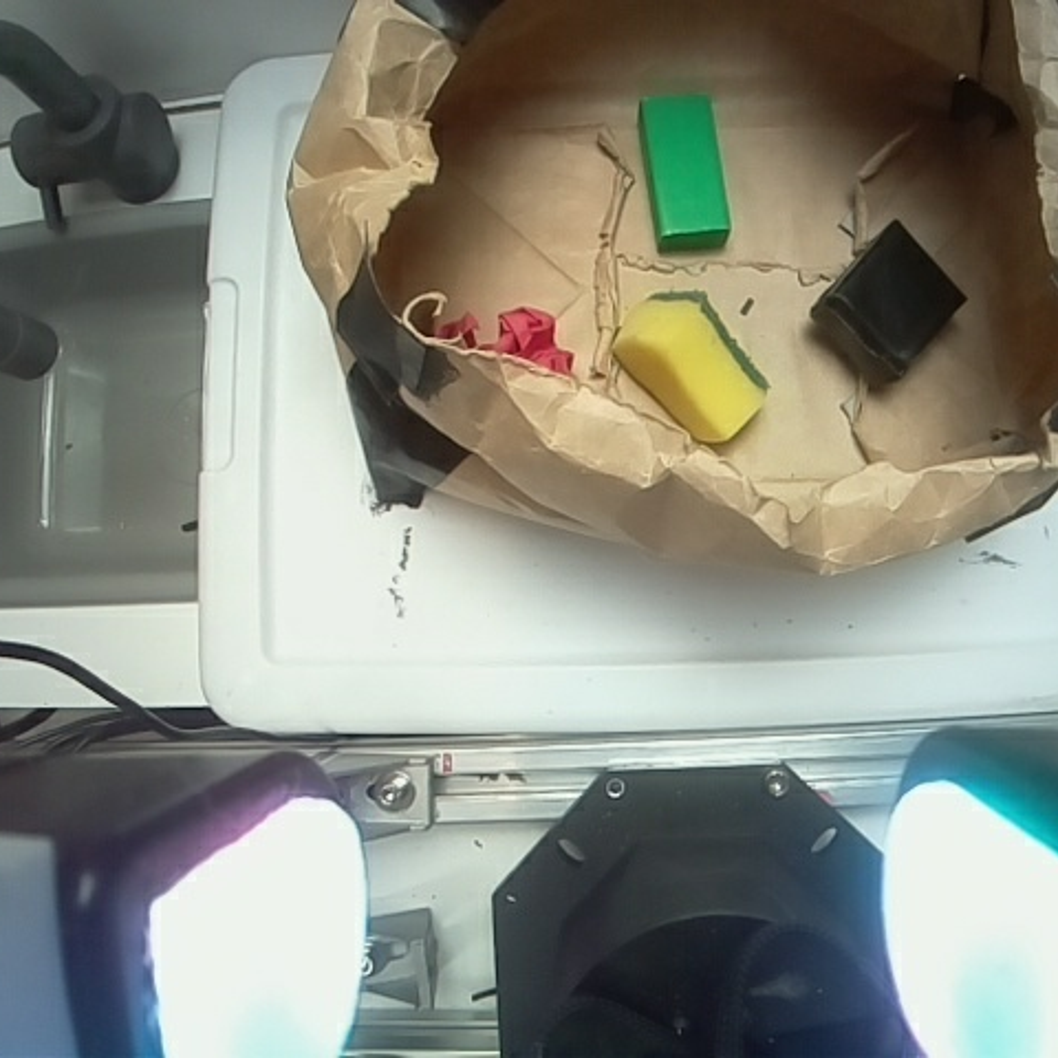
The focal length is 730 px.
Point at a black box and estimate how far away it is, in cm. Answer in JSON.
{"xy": [891, 300], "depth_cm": 27.0}
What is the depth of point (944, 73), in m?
0.279
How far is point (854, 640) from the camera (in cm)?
28.4
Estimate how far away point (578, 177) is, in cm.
30.3
